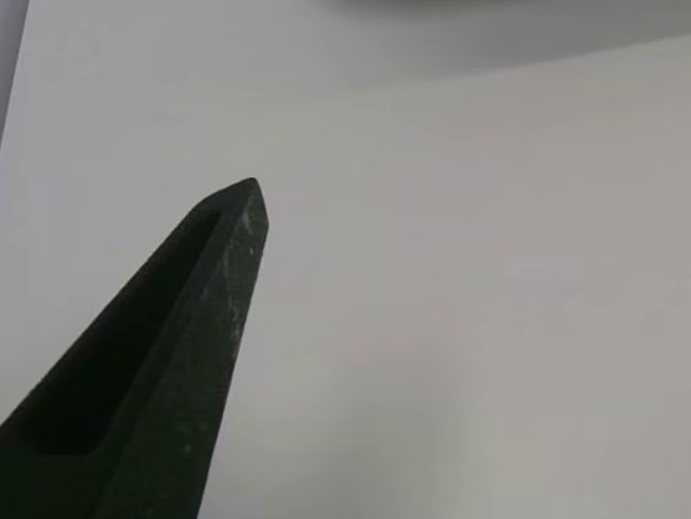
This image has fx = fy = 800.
Operator: Guess how far the surface at column 36, row 292 is from the lens. Reply in plain English.
Robot: Estimated at 410 mm.
Operator: Which is farther from the spot the photo was taken from, the surface at column 292, row 159 or the surface at column 293, row 471? Reply in plain English.
Robot: the surface at column 292, row 159
Operator: distance from camera to the surface at column 433, row 462? Reply in plain English.
Robot: Around 318 mm.
Operator: how about the surface at column 589, row 209, is it farther than 700 mm from the camera
Return a boolean.
Robot: false
